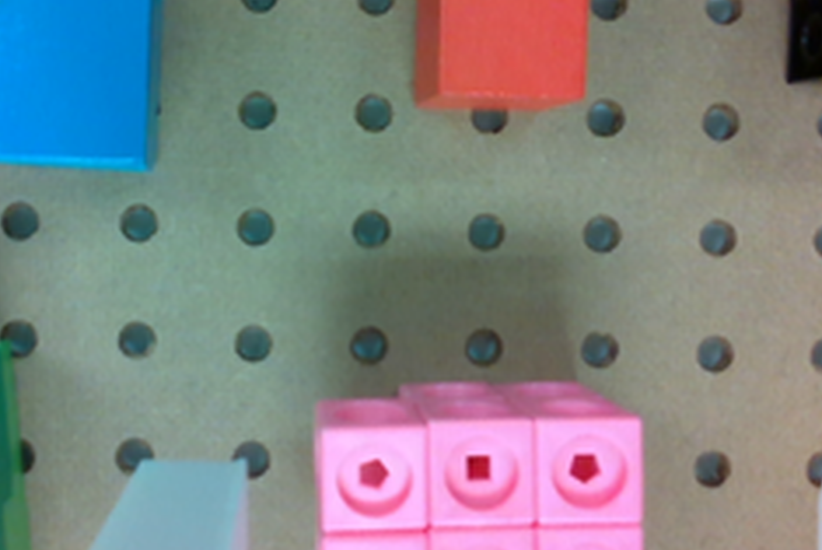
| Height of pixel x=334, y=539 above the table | 40mm. |
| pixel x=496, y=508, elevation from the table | 40mm. |
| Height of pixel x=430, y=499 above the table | 40mm. |
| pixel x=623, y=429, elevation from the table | 40mm. |
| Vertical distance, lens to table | 233mm. |
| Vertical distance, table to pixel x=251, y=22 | 0mm. |
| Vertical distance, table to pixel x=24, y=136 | 29mm. |
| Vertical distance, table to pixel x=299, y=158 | 0mm. |
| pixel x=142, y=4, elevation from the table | 29mm. |
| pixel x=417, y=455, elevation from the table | 39mm. |
